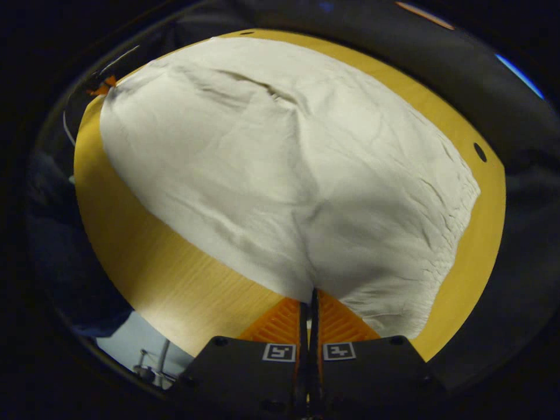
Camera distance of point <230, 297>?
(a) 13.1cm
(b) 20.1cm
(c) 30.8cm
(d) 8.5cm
a
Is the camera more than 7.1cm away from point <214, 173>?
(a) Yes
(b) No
a
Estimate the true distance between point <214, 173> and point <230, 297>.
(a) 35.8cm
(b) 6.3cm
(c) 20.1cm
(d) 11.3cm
d
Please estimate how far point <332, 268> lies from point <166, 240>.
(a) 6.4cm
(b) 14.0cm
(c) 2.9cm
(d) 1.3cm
b
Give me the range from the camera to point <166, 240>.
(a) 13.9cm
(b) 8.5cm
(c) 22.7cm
a
